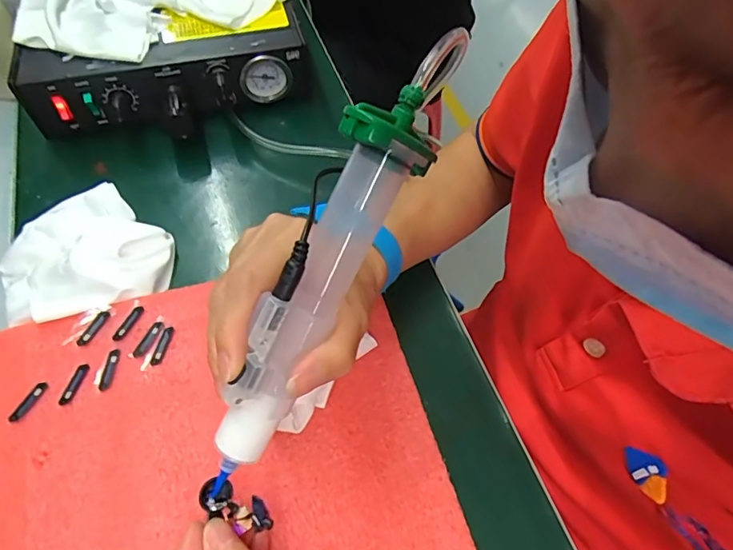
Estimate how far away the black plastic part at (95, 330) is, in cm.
32.8
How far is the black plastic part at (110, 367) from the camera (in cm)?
31.4
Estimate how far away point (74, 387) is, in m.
0.31
